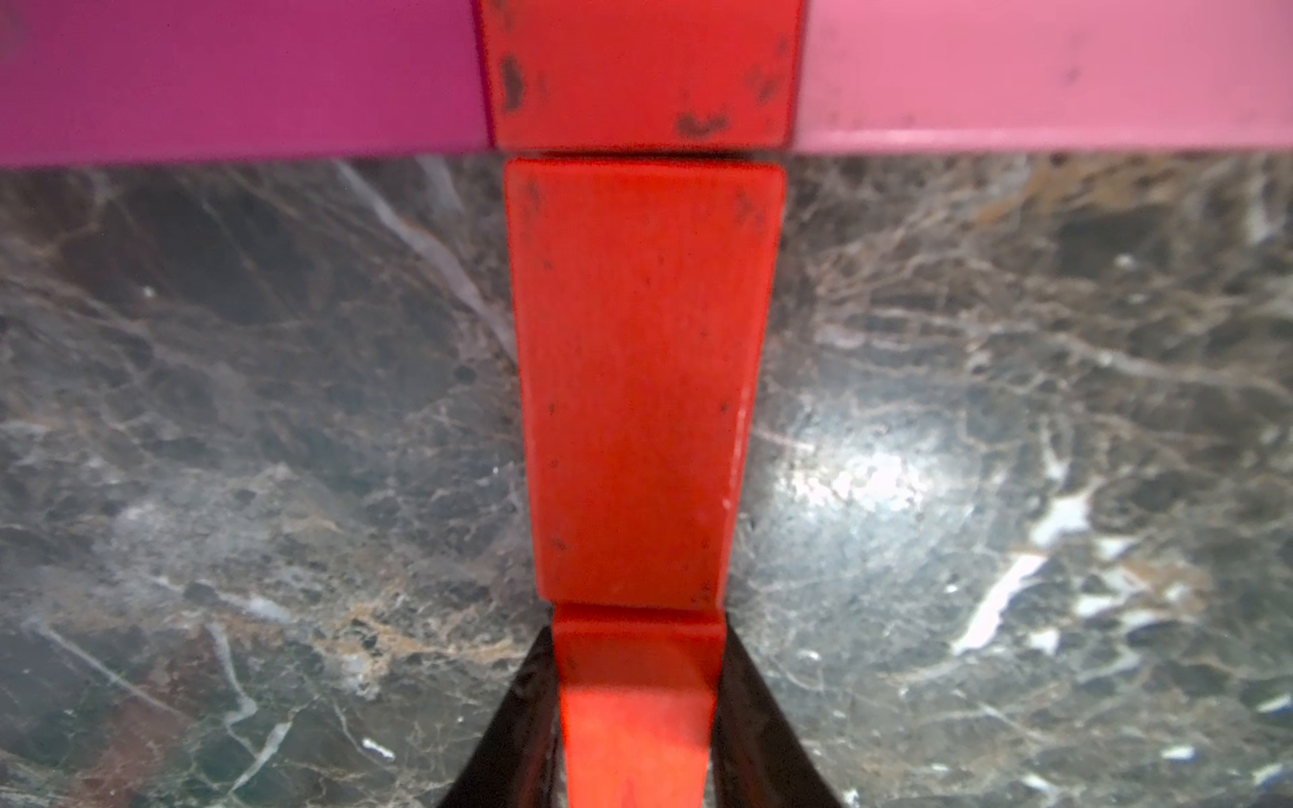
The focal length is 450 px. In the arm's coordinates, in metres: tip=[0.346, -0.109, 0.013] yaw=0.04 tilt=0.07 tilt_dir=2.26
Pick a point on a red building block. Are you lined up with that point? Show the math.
Red building block: pixel (638, 671)
Where the gripper would land: (635, 647)
Error right in the image ≈ 0.001 m
Error up in the image ≈ 0.012 m (as if seen from straight overhead; perspective puts the point's pixel below the landing spot)
Image right, in the arm's axes = (cos(yaw), sin(yaw)) = (cos(0.04), sin(0.04)) = (0.999, 0.040)
Image up, in the arm's axes = (-sin(yaw), cos(yaw)) = (-0.040, 0.999)
Move = error right * image right + error up * image up = 0.001 * (0.999, 0.040) + 0.012 * (-0.040, 0.999) = (0.001, 0.012) m
Target = tip + move = (0.346, -0.109) + (0.001, 0.012) = (0.347, -0.097) m
Length of the move = sqrt(0.001^2 + 0.012^2) = 0.012 m
Lined up (within 0.02 m)? 0.012 < 0.02, so yes
